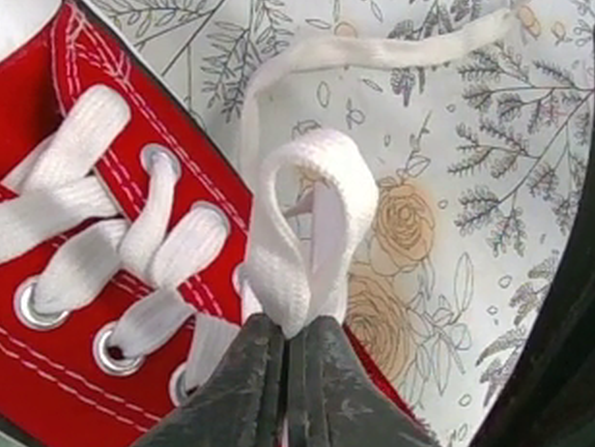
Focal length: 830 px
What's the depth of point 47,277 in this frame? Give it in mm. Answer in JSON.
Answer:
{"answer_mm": 149}
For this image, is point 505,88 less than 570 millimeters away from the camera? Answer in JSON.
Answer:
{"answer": true}
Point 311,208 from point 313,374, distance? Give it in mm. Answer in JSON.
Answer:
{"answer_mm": 24}
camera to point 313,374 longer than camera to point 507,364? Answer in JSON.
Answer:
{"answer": false}
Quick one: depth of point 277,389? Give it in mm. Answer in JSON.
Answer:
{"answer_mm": 106}
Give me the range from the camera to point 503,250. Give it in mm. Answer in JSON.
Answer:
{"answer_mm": 296}
